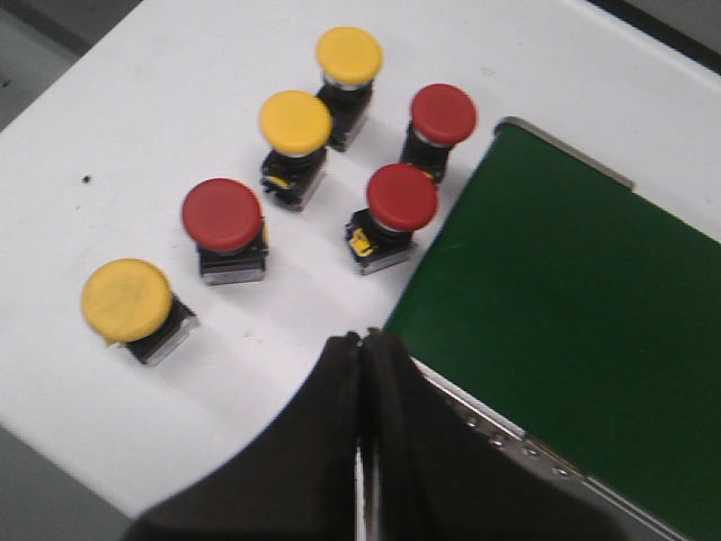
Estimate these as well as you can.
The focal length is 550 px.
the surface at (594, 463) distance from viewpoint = 254 mm.
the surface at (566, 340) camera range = 274 mm.
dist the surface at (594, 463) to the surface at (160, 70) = 349 mm.
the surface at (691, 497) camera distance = 255 mm.
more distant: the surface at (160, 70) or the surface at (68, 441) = The surface at (160, 70).
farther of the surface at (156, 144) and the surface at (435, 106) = The surface at (156, 144).
